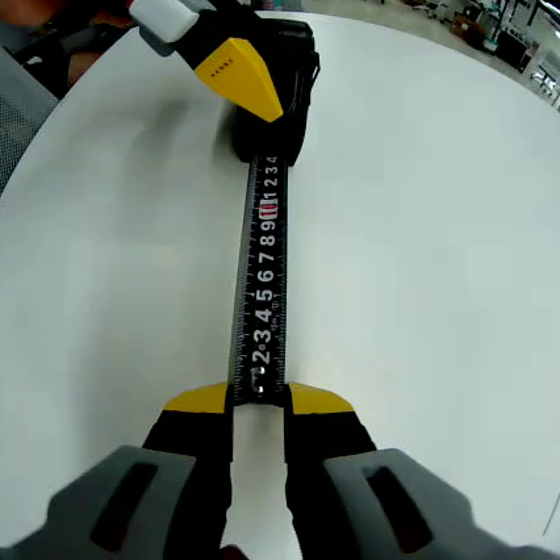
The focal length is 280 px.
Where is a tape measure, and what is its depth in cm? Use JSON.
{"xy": [255, 381], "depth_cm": 11.3}
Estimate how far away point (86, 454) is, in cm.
10.6
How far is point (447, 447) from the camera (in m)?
0.108
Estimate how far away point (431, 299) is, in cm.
14.7
